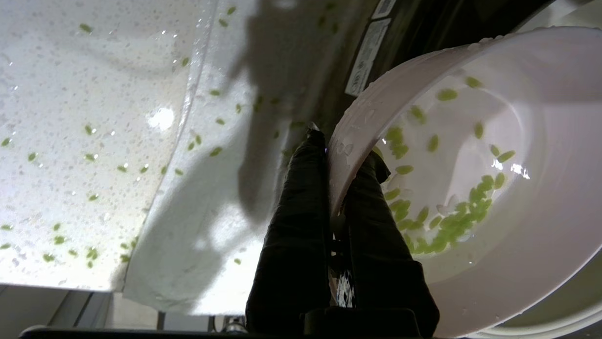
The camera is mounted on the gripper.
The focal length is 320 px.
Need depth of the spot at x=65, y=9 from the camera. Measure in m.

0.248

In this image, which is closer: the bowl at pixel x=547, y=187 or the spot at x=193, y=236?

bowl at pixel x=547, y=187

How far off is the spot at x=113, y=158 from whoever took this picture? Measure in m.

0.294

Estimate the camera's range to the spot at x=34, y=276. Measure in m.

0.305

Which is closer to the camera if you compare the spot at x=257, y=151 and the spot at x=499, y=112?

spot at x=499, y=112

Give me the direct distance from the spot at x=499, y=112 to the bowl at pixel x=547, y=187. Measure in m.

0.047

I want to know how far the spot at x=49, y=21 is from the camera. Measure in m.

0.247

